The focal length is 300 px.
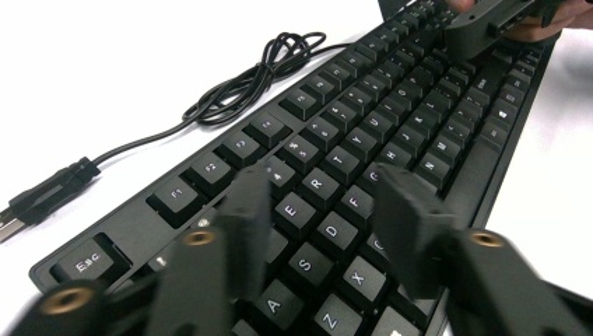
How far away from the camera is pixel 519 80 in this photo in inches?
8.99

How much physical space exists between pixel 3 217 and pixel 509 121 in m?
0.274

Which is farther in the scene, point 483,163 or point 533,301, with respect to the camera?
point 483,163

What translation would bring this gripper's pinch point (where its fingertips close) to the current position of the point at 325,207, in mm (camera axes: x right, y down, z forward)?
(3, 10, 23)

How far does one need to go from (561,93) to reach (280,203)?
0.888ft

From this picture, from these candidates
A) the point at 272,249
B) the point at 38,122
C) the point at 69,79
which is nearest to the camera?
the point at 272,249

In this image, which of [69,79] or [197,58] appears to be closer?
[69,79]

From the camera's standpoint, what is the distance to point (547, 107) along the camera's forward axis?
23.8cm

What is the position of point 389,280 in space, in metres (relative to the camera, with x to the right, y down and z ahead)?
(0.037, 0.045, 0.122)

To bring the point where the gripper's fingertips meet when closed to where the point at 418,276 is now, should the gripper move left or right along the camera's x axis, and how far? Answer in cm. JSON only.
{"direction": "right", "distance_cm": 2.1}

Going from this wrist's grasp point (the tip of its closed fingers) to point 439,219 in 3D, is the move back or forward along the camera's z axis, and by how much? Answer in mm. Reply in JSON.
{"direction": "back", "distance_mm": 43}

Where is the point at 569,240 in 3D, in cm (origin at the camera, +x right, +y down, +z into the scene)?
(14.9, 3.9, 16.5)

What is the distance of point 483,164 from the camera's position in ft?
0.552

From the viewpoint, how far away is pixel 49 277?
4.07 inches

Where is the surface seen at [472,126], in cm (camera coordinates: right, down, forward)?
(10.8, -2.5, 18.5)

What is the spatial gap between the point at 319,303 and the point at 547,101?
0.839 ft

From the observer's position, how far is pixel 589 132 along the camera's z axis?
0.740ft

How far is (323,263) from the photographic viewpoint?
11.9 centimetres

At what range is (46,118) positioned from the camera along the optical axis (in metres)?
0.167

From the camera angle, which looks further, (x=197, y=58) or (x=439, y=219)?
(x=197, y=58)

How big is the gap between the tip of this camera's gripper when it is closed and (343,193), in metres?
0.035

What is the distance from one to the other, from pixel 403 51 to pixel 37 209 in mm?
237

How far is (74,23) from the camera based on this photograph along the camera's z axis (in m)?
0.223

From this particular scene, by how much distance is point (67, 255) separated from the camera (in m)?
0.105

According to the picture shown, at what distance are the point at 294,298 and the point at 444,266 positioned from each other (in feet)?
0.189

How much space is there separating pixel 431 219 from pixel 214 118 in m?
0.144

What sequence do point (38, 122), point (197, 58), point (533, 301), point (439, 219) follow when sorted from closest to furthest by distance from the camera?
1. point (533, 301)
2. point (439, 219)
3. point (38, 122)
4. point (197, 58)
